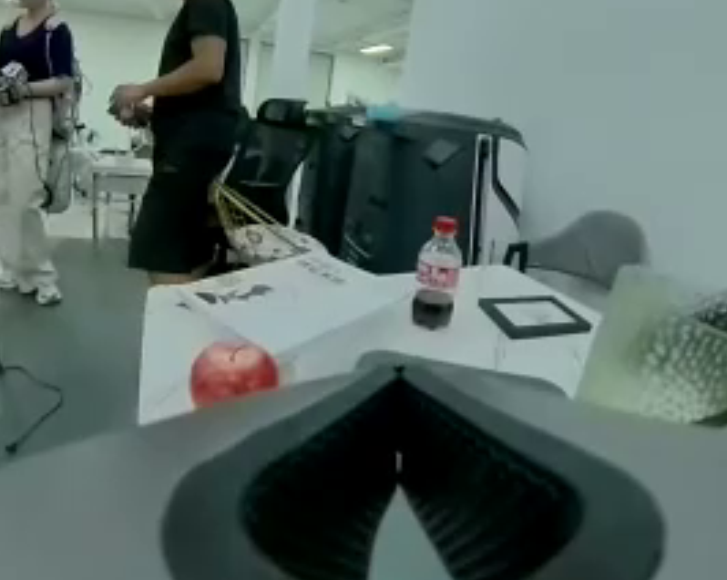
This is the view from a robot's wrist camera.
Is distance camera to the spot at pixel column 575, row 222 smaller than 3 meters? Yes
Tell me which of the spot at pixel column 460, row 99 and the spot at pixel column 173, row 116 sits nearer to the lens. The spot at pixel column 173, row 116
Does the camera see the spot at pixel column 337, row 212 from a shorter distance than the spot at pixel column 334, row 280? No
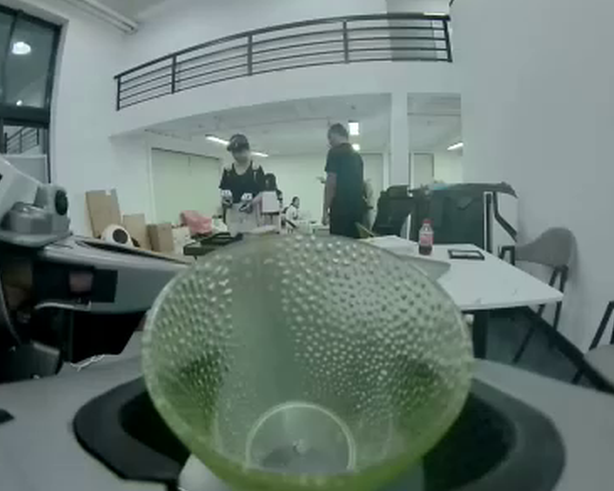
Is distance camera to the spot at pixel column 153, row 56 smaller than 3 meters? No
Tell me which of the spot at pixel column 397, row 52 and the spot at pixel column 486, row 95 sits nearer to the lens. The spot at pixel column 486, row 95
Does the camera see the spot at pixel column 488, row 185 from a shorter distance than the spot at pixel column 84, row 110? Yes
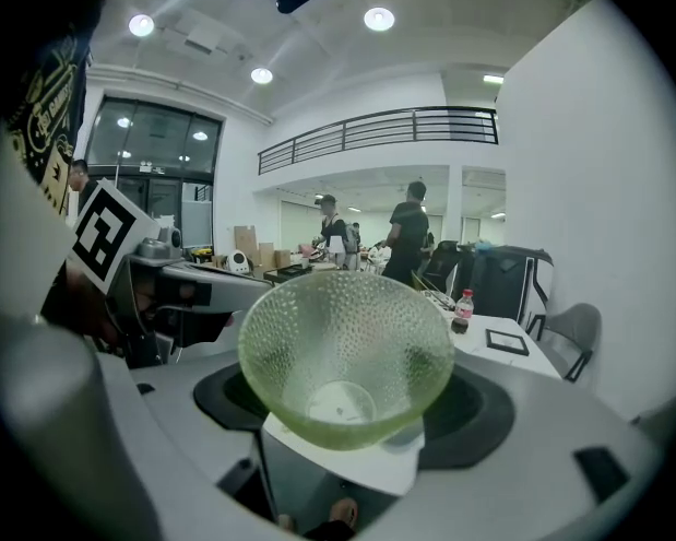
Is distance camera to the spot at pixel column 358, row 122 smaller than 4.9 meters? Yes
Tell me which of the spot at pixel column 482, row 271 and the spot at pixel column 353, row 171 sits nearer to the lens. The spot at pixel column 482, row 271
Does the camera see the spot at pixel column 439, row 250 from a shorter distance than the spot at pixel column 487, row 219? Yes
